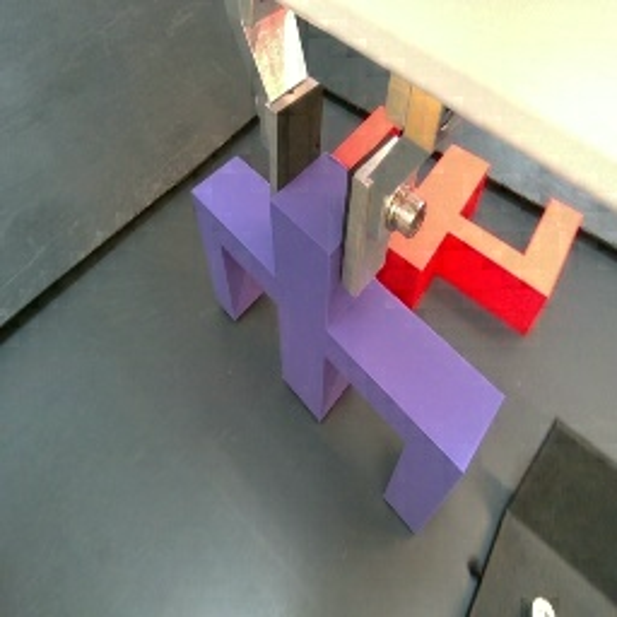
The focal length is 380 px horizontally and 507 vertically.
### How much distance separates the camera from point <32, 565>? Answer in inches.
7.0 inches

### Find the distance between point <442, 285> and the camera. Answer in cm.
25.3 centimetres

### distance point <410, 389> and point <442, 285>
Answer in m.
0.114 metres

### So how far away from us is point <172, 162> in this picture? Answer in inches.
11.6 inches

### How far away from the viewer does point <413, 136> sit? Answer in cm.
11.2 centimetres

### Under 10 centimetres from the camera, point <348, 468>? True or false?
false

